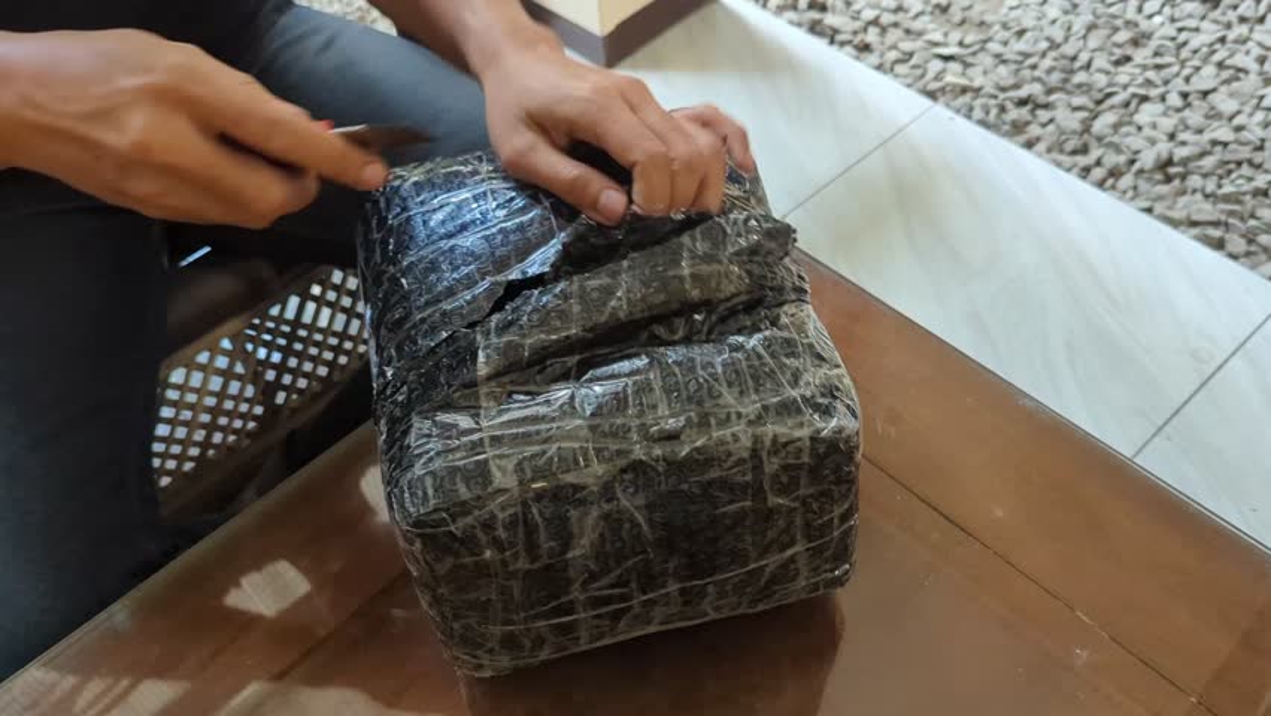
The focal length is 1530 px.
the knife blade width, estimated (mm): 14
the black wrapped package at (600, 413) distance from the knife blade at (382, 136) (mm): 190
